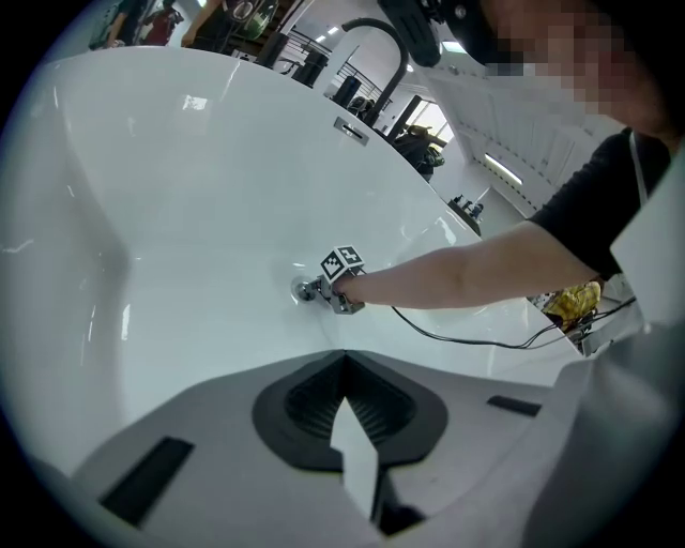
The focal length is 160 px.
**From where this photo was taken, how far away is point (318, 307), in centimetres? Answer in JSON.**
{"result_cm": 50.8}

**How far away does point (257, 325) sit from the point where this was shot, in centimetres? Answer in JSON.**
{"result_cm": 37.3}

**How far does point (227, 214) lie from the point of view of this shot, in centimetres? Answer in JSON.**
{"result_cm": 32.1}

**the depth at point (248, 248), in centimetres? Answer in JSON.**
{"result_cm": 39.3}

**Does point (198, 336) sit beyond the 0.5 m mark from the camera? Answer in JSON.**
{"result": false}

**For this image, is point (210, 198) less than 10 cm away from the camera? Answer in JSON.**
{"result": false}

